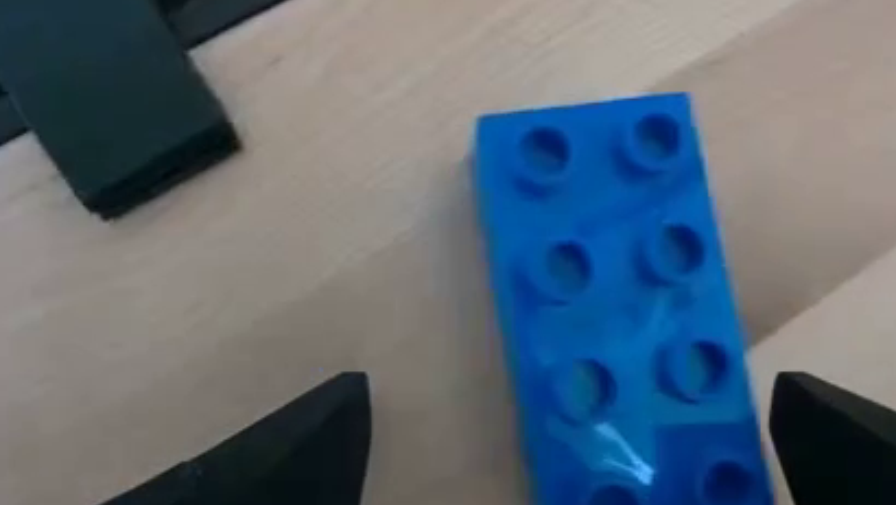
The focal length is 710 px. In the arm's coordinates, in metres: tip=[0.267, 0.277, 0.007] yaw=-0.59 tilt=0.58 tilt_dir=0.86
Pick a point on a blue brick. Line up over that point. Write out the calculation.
Blue brick: at (626, 329)
Spot straight below the gripper: (570, 396)
Error right in the image ≈ 0.004 m
Error up in the image ≈ 0.007 m
Image right, in the arm's axes = (cos(yaw), sin(yaw)) = (cos(-0.59), sin(-0.59)) = (0.831, -0.556)
Image up, in the arm's axes = (-sin(yaw), cos(yaw)) = (0.556, 0.831)
Move = error right · image right + error up · image up = 0.004 · (0.831, -0.556) + 0.007 · (0.556, 0.831) = (0.007, 0.004) m
New position = tip + move = (0.267, 0.277) + (0.007, 0.004) = (0.274, 0.281) m
Distance to move = √(0.007² + 0.004²) = 0.008 m
Lined up before moving (within 0.02 m)? 0.008 < 0.02, so yes
